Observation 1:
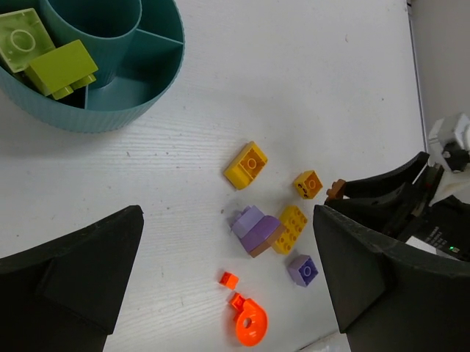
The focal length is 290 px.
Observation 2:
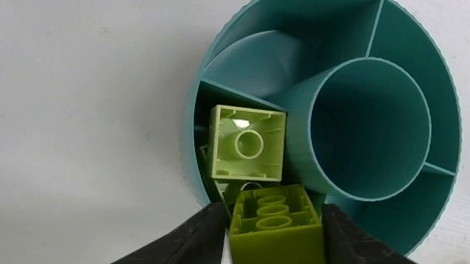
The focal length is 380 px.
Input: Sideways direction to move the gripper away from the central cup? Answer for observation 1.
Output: right
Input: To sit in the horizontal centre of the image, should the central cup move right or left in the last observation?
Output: left
